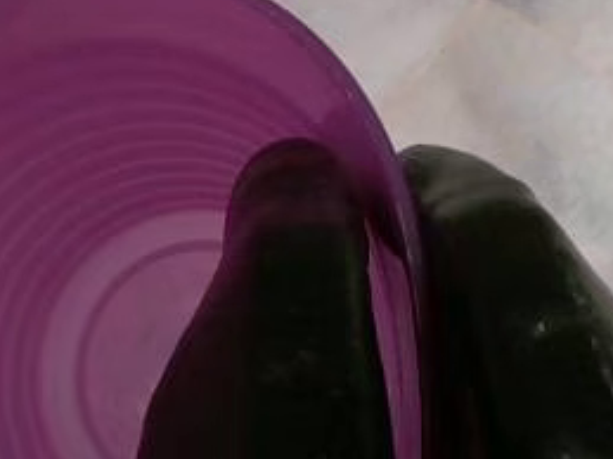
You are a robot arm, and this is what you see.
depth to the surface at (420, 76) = 0.656 metres
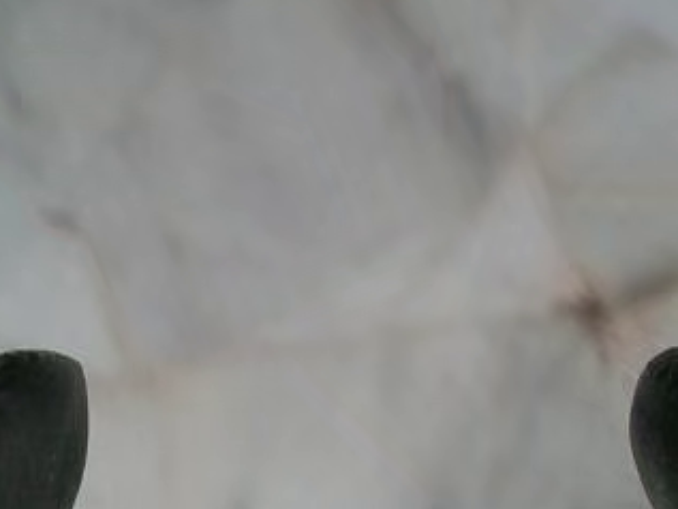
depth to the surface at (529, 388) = 0.695 metres
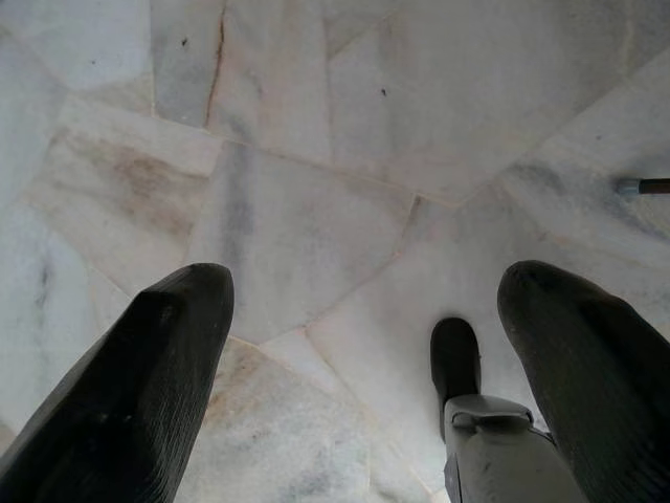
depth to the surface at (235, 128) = 0.750 metres
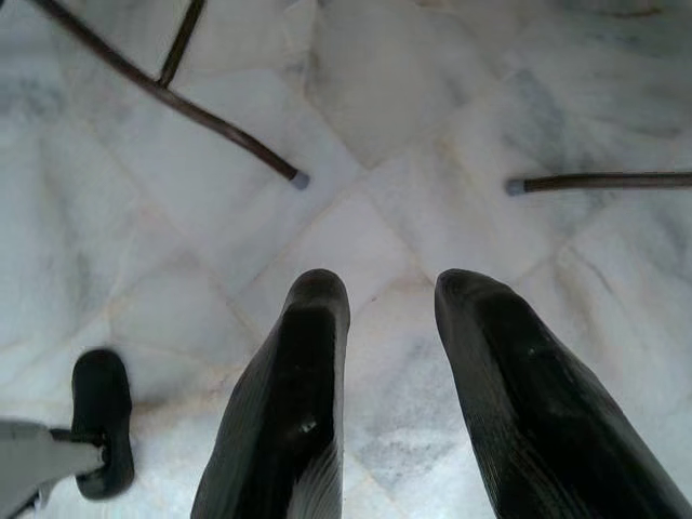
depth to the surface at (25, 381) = 0.620 metres
